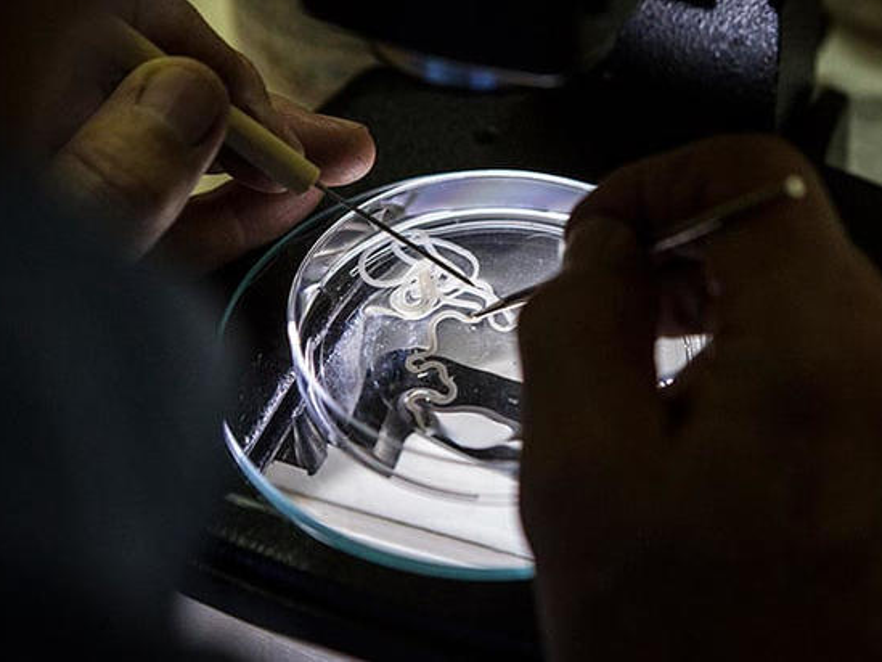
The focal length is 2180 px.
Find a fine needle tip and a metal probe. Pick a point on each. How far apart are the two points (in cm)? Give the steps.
Fine needle tip: pixel (396, 233), depth ≈ 46.2 cm
Metal probe: pixel (264, 143), depth ≈ 43.8 cm
Difference in the image plane ≈ 3.1 cm
Depth difference = 46.2 - 43.8 = 2.4 cm
Straight-line distance = √(difference in the image plane² + depth difference²) = √(3.1² + 2.4²) = 3.9 cm
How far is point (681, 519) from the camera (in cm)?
35.7
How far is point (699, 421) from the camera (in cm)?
36.3
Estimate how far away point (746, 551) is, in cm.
35.6
